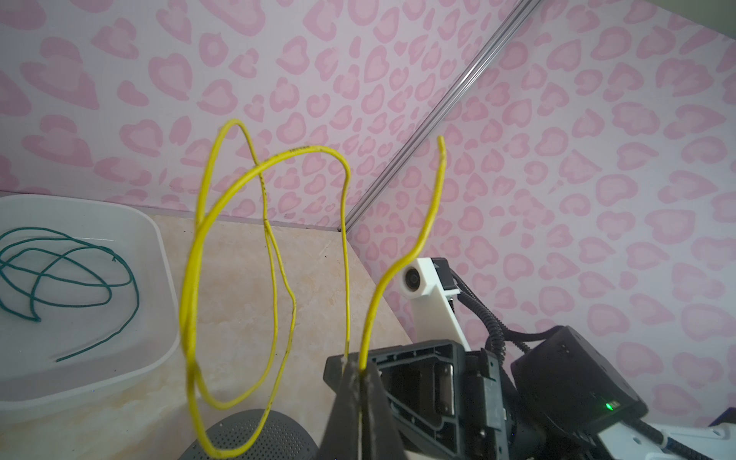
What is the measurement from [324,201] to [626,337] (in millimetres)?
817

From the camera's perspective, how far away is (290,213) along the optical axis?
0.782m

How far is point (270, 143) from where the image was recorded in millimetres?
573

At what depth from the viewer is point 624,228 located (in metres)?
0.588

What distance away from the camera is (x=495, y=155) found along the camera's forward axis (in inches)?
29.22

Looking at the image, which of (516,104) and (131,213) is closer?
(131,213)

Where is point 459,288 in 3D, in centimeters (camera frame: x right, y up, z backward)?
(10.2, -5.5, -25.9)

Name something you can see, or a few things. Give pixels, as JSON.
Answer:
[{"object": "yellow cable", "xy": [199, 246]}]

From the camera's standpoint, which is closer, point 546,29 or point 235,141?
point 235,141

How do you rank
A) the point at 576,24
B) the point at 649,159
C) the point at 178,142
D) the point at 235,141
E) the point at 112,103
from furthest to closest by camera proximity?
the point at 576,24
the point at 649,159
the point at 235,141
the point at 178,142
the point at 112,103

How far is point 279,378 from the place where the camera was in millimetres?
427

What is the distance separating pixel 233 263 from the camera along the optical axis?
536 millimetres

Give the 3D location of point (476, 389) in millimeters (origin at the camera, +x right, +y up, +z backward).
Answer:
(79, -99, -172)

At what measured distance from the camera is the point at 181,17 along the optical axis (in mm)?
357

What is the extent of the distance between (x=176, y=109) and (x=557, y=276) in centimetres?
88.6

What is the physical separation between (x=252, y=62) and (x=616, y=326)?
36.12 inches

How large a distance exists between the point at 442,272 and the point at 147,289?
16.12 inches

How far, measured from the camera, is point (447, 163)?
81.5 centimetres
